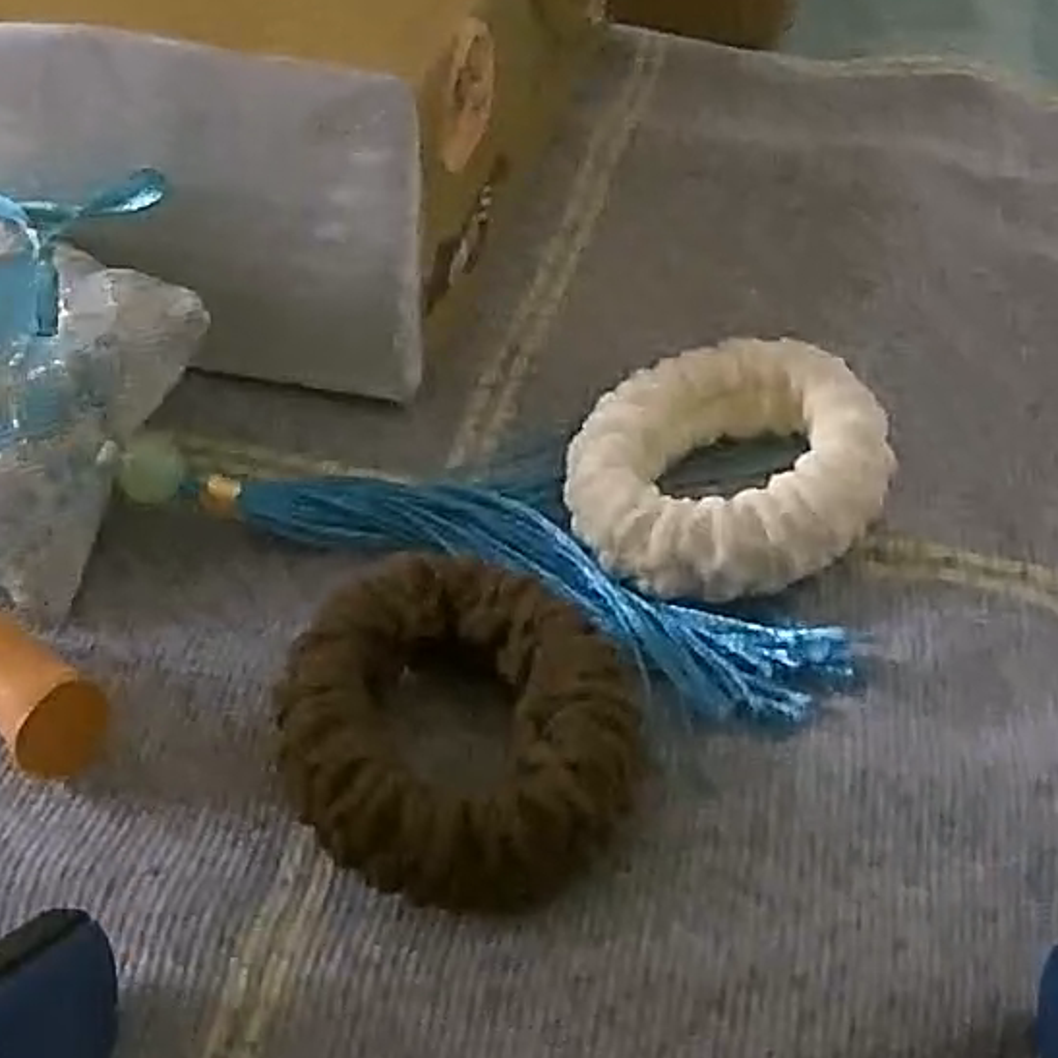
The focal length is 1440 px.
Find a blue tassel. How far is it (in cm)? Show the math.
Location: (606, 600)
Edge pixels: (312, 474), (851, 687)
Span in pixels = √((851 - 312)² + (687 - 474)²) = 580 px
True span ≈ 8.0 cm
Distance from the camera = focal length × true span / span in pixels = 1440 × 8.0 / 580 = 19.9 cm
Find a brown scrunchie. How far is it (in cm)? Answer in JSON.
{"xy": [459, 734], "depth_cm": 16.9}
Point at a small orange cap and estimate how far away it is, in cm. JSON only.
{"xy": [29, 687], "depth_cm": 16.4}
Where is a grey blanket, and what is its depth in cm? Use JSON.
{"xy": [925, 824], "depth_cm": 16.9}
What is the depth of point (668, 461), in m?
0.207
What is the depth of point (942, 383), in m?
0.224
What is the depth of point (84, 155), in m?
0.194
